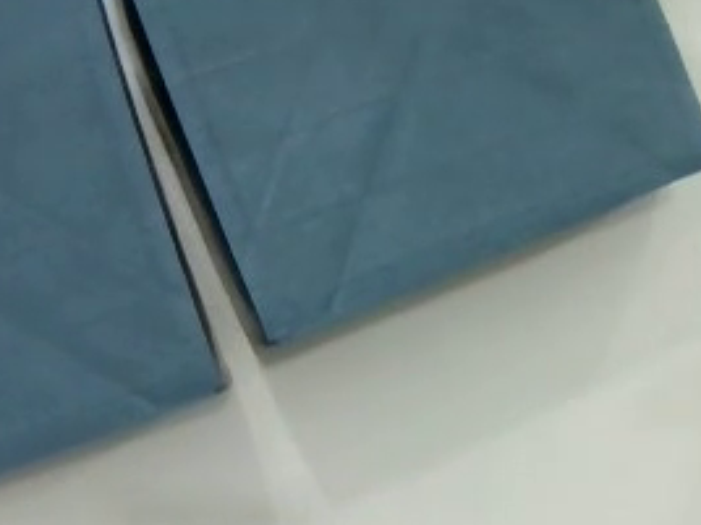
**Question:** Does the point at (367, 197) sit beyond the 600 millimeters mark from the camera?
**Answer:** Nope

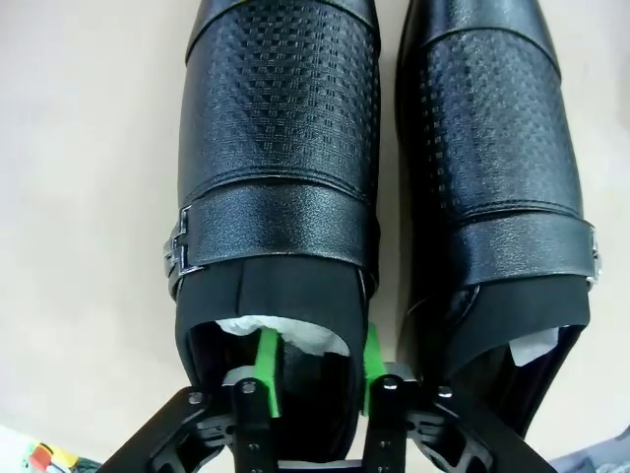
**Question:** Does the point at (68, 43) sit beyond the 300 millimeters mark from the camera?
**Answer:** Nope

